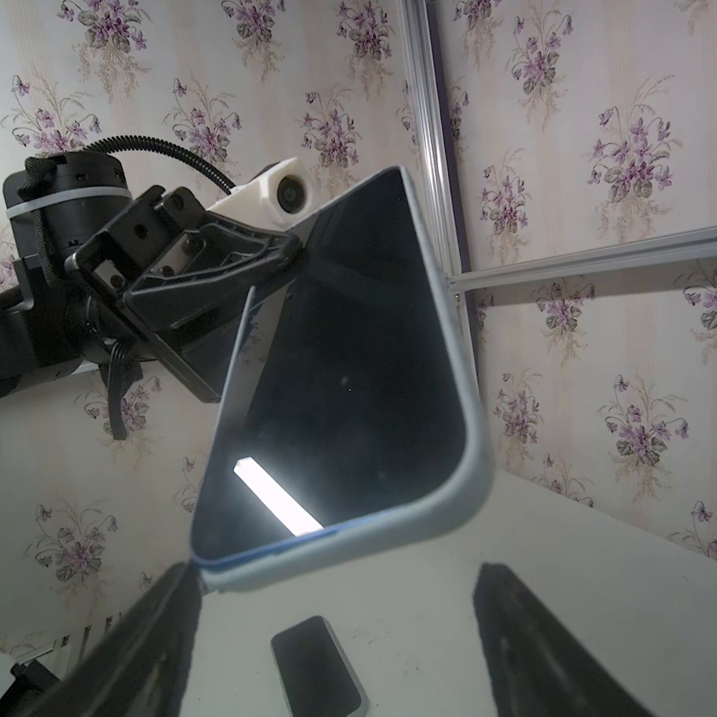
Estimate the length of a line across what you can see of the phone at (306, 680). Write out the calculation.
True size ≈ 7.6 cm
Opposite edges: (284, 692), (347, 661)
Size in the image = √((347 - 284)² + (692 - 661)²) = 70 px
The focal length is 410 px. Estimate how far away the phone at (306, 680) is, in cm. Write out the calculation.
Distance = focal length · true size / size in the image = 410 · 7.6 / 70 = 44.5 cm
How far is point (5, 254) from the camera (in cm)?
57.8
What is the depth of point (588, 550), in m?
0.579
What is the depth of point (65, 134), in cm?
60.2
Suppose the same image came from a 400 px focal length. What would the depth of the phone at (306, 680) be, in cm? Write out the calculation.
Distance = focal length · true size / size in the image = 400 · 7.6 / 70 = 43.4 cm
